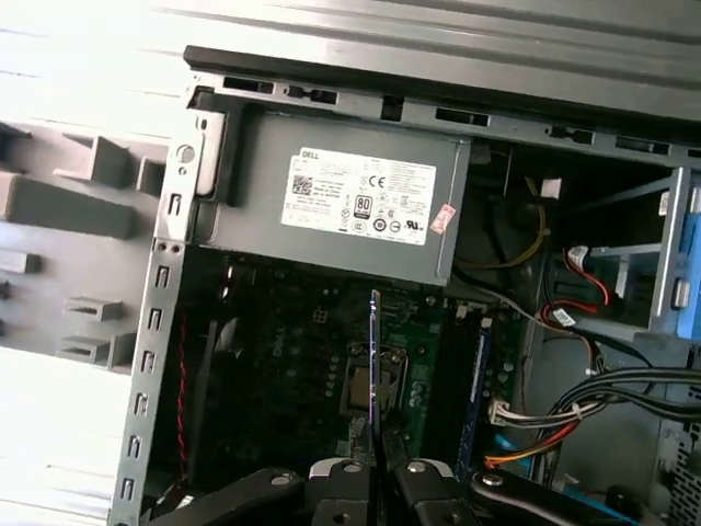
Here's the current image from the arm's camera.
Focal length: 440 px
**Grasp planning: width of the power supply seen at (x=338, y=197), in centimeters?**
Best guess: 7.8 centimeters.

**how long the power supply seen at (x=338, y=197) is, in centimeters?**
close to 12.4 centimeters

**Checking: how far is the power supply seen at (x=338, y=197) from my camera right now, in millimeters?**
Maybe 232 millimeters.

